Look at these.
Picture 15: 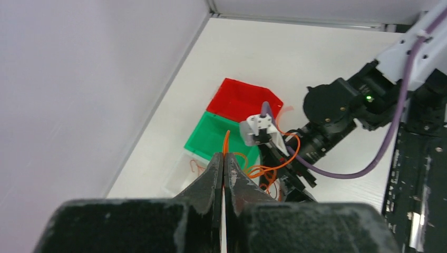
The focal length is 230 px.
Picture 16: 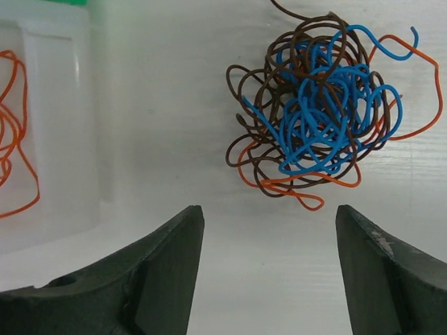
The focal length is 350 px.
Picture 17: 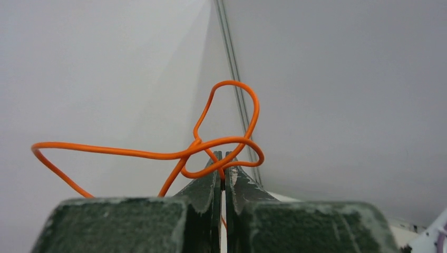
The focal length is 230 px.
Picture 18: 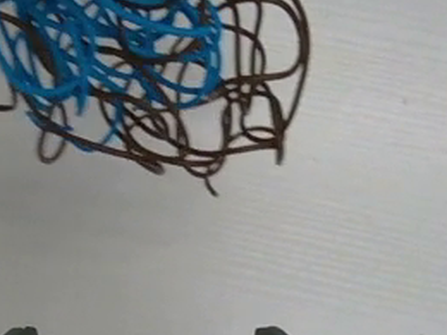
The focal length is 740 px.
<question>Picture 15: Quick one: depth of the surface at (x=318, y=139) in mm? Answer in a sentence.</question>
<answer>Relative to the camera, the surface at (x=318, y=139) sits at a depth of 350 mm.</answer>
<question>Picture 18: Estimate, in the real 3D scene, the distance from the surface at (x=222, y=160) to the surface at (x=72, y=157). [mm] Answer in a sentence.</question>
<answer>Measured point to point, the surface at (x=222, y=160) and the surface at (x=72, y=157) are 63 mm apart.</answer>
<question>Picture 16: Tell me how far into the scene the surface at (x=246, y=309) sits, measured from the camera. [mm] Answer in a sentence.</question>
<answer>The range from the camera to the surface at (x=246, y=309) is 248 mm.</answer>
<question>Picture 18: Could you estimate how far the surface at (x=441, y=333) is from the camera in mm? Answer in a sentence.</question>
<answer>The camera is separated from the surface at (x=441, y=333) by 320 mm.</answer>
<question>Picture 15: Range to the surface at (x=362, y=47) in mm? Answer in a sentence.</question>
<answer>The distance between the lens and the surface at (x=362, y=47) is 680 mm.</answer>
